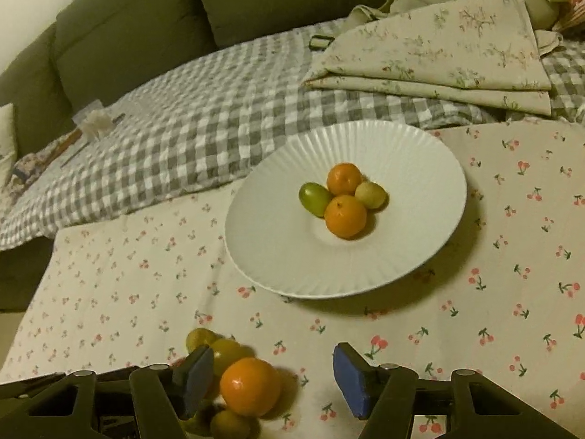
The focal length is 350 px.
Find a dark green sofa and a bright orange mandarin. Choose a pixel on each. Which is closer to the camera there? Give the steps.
Dark green sofa: at (134, 24), depth ≈ 75.0 cm
Bright orange mandarin: at (250, 386), depth ≈ 21.7 cm
Comparison: 21.7 < 75.0
Closer to the camera: bright orange mandarin
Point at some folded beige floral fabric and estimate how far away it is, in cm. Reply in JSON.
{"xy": [436, 52], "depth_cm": 35.2}
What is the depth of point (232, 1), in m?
0.672
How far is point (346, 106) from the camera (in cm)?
36.1
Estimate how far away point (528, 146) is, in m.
0.254
